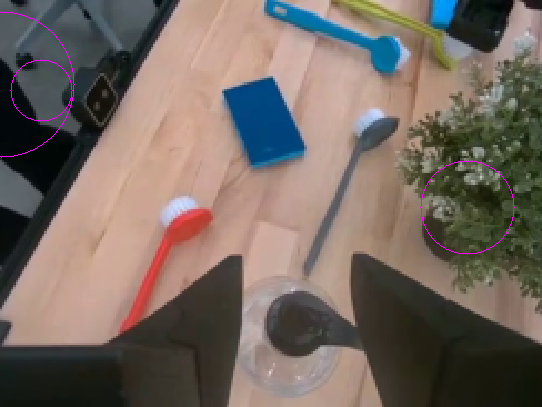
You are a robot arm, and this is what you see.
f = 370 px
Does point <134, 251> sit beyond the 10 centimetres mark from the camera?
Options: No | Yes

Yes

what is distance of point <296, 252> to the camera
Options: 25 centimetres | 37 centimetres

37 centimetres

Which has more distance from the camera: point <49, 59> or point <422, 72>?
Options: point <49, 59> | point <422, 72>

point <49, 59>

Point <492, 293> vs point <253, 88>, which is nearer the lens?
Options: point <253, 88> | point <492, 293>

point <492, 293>

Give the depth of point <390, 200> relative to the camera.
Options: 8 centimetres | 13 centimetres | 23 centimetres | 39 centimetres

39 centimetres

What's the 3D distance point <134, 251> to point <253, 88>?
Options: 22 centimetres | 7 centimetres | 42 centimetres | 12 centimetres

22 centimetres

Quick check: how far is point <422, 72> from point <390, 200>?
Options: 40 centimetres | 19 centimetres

19 centimetres

